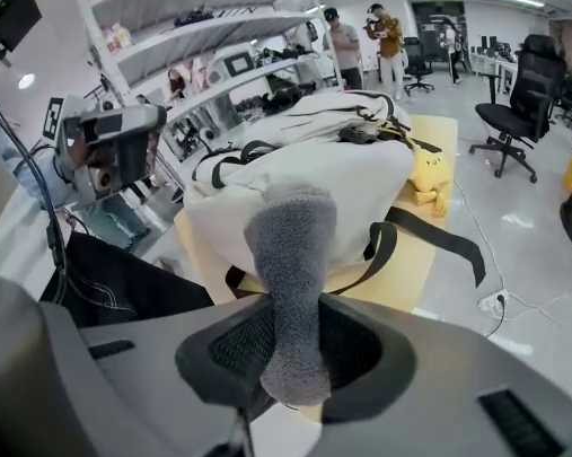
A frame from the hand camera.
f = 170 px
the spot at [158, 205] distance from viewpoint ... 204 centimeters
far object the spot at [236, 100] vs the spot at [158, 263] ... the spot at [236, 100]
excess range of the spot at [432, 142] relative to the spot at [425, 198] ... 5 centimeters
the spot at [159, 258] range from camera ... 143 centimeters
estimated depth of the spot at [343, 161] ... 14 centimeters
